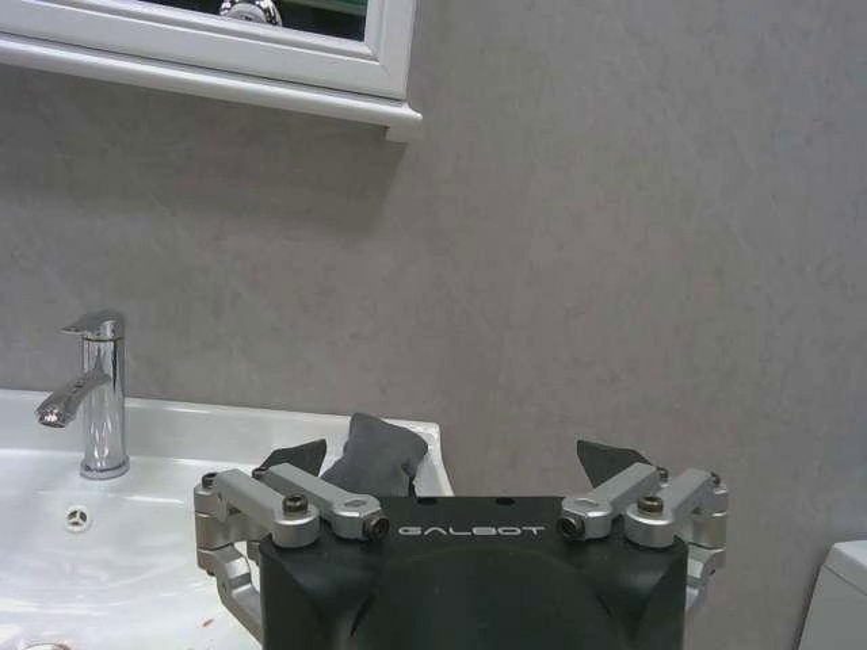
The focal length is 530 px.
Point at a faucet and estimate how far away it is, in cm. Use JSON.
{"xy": [94, 408], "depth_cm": 55.7}
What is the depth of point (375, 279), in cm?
64.8
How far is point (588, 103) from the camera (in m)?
0.629
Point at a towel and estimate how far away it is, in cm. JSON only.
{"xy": [369, 454], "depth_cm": 56.2}
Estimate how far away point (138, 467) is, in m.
0.598
